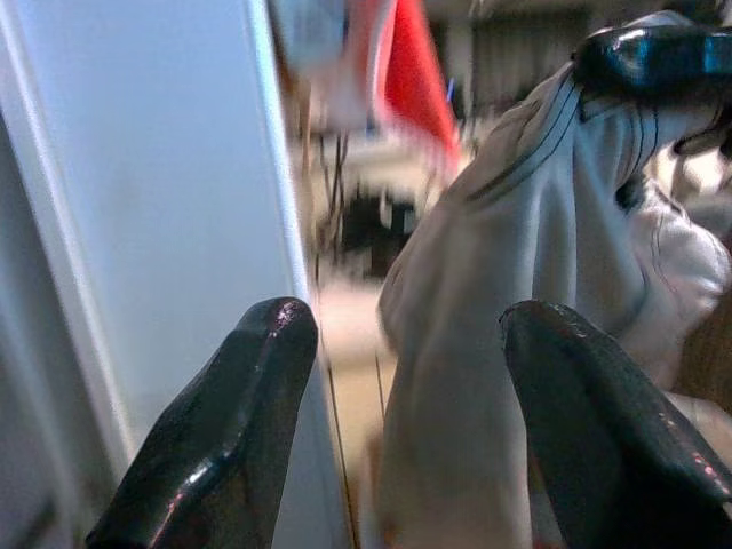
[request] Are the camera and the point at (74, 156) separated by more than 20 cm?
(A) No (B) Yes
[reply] (B) Yes
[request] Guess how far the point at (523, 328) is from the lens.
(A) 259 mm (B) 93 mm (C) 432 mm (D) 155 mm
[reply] (B) 93 mm
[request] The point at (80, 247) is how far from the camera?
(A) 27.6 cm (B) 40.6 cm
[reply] (A) 27.6 cm
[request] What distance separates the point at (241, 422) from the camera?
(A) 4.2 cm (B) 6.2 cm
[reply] (B) 6.2 cm
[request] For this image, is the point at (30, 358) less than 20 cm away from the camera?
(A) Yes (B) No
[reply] (B) No
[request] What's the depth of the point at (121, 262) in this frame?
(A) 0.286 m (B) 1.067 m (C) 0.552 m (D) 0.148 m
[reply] (A) 0.286 m
